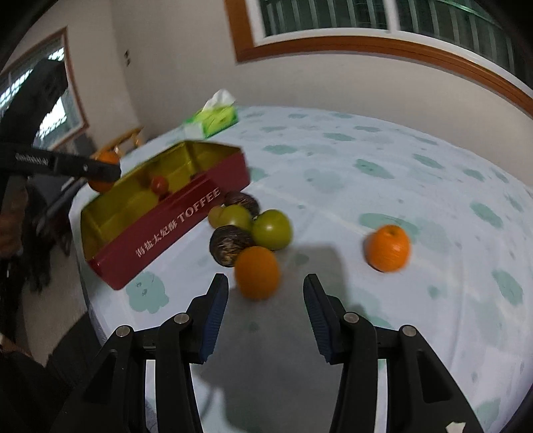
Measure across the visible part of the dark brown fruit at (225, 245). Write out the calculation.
Actual size ≈ 3.4 cm
Opposite edges: (214, 258), (242, 229)
Size in the image = √((242 - 214)² + (258 - 229)²) = 40 px
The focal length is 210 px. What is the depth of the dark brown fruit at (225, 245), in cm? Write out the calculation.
Distance = focal length × actual size / size in the image = 210 × 3.4 / 40 = 17.9 cm
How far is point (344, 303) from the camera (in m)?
0.14
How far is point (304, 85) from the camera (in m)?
0.71
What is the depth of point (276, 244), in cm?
17.6
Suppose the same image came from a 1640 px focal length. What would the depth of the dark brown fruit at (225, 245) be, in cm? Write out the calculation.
Distance = focal length × actual size / size in the image = 1640 × 3.4 / 40 = 139.4 cm
